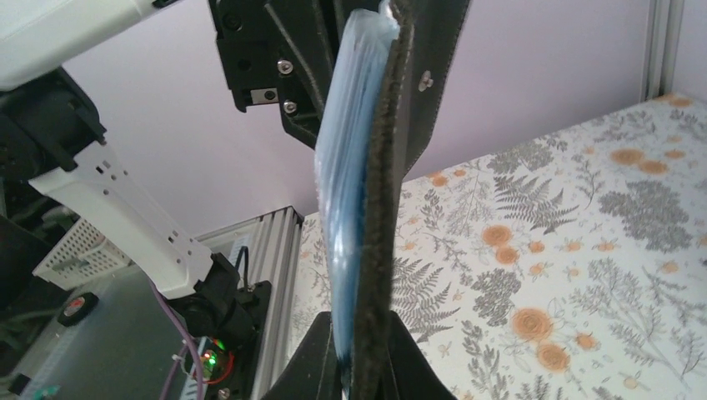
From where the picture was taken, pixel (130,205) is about 374 mm away.
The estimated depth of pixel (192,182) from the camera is 748 mm.
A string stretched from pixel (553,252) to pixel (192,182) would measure 673 mm.
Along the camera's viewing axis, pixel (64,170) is 321 mm out.
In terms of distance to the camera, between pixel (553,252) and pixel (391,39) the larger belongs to pixel (553,252).
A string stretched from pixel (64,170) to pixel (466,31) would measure 572 mm.
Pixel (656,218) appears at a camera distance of 442 mm.
